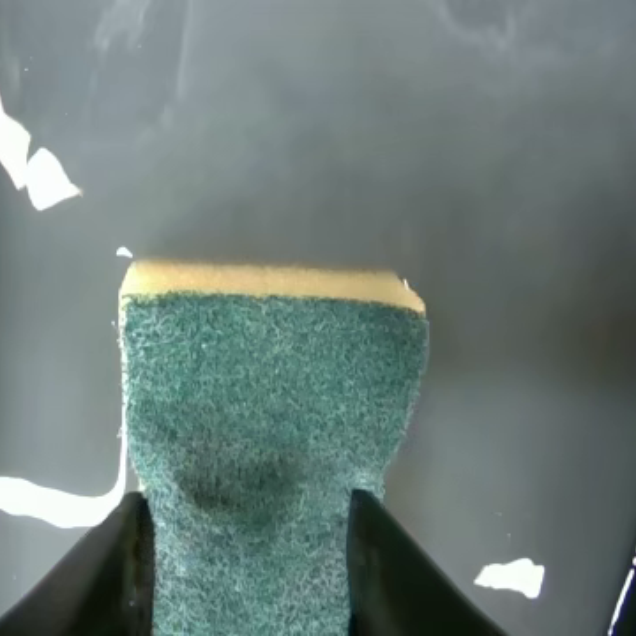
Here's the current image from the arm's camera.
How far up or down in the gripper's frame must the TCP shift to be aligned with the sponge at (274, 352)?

Up by 24 millimeters

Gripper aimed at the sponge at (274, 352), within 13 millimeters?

No

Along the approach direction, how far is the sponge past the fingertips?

About 14 millimeters

